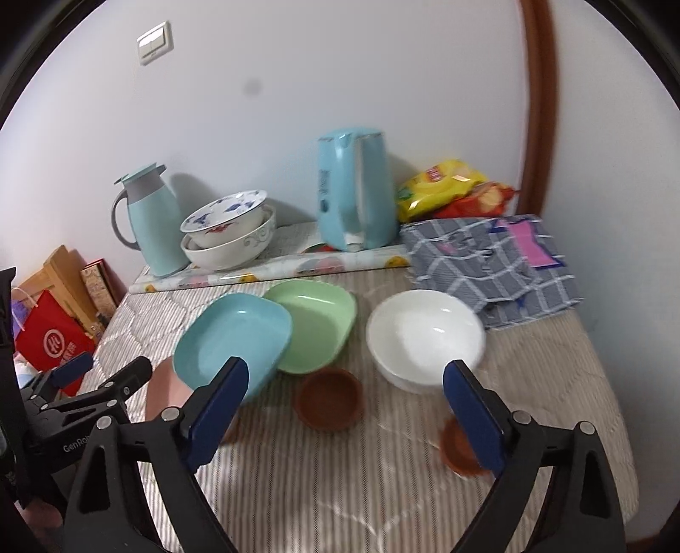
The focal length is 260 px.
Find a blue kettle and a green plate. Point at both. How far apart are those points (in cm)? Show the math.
Blue kettle: at (357, 208), depth ≈ 34.6 cm
Green plate: at (322, 309), depth ≈ 37.5 cm
Difference across the image ≈ 14.9 cm
Depth difference = 37.5 - 34.6 = 2.9 cm
Distance = sqrt(difference across the image^2 + depth difference^2) = sqrt(14.9^2 + 2.9^2) = 15.2 cm
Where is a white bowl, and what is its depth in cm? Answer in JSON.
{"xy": [416, 331], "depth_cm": 30.4}
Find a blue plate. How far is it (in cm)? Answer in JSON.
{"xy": [249, 327], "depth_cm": 31.0}
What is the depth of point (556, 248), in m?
0.338
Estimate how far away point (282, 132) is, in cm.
44.8
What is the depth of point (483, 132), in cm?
44.1
